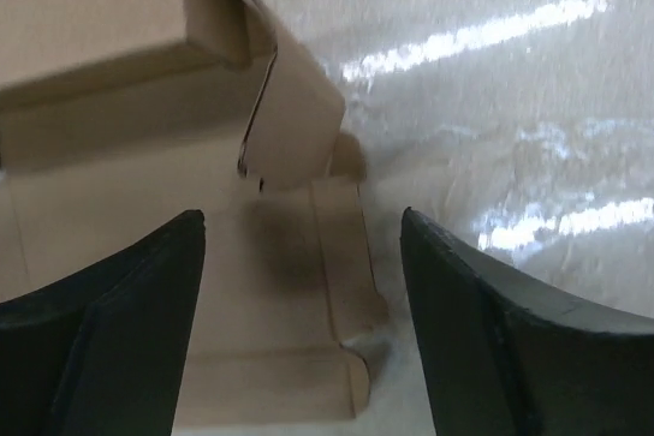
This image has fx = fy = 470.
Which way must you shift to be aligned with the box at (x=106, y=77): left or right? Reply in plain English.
Left for the box at (x=106, y=77).

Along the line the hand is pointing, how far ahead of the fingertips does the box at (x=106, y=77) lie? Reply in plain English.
Roughly 45 millimetres.

